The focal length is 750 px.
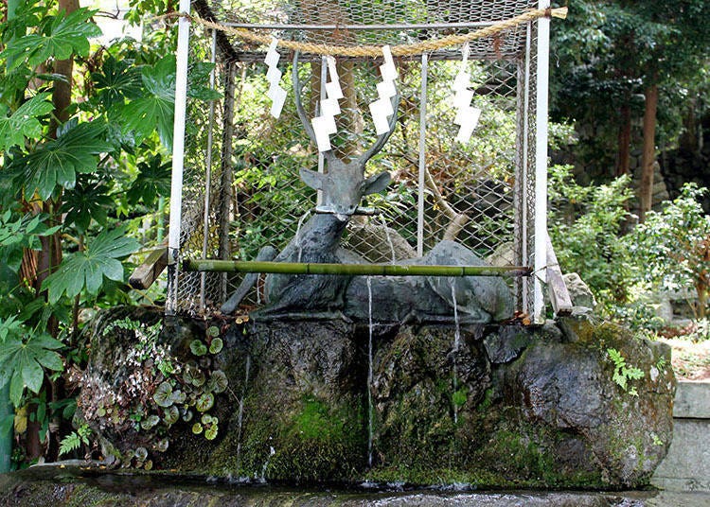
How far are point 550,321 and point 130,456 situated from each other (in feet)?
7.26

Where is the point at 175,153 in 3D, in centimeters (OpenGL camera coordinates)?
(-93, 51, -386)

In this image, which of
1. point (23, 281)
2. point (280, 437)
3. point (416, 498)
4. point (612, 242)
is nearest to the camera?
point (416, 498)

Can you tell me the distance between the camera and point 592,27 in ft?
31.3

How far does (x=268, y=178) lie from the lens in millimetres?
5227

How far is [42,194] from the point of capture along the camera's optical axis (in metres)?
3.81

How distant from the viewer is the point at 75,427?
3.91 metres

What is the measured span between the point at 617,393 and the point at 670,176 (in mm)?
12482

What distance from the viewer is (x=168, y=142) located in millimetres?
3916

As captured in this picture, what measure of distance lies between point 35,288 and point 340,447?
2.15m

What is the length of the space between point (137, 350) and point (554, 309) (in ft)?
6.80

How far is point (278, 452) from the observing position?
3562 millimetres

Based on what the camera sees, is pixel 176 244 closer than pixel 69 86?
Yes

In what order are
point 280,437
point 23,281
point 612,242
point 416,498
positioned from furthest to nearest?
point 612,242 → point 23,281 → point 280,437 → point 416,498

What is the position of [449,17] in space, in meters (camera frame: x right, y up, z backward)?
(0.61, 1.53, -4.85)

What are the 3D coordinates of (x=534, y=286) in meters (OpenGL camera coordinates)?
(0.93, -0.17, -3.89)

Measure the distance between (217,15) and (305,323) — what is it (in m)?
2.08

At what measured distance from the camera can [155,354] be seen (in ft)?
12.0

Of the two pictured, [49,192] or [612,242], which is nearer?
[49,192]

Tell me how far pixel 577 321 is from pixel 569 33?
6.57 m

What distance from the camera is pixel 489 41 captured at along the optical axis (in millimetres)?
4855

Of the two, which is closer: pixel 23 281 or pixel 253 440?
pixel 253 440

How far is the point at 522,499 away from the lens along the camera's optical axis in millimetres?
2963
